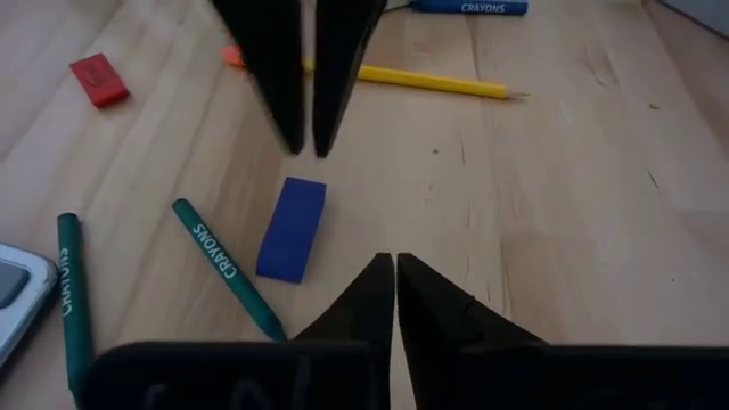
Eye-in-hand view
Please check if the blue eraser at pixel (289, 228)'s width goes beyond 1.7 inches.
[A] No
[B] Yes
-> A
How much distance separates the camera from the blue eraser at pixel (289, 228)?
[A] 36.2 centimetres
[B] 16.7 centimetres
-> B
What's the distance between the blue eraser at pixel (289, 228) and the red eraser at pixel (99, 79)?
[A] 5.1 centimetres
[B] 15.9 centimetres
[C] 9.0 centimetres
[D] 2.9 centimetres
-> B
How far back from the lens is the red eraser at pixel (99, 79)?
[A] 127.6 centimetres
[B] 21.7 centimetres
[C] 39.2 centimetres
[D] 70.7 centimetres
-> B
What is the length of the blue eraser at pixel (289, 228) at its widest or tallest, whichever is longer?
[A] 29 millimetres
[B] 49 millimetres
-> B
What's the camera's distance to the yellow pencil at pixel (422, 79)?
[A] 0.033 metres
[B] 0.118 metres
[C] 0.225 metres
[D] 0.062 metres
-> C
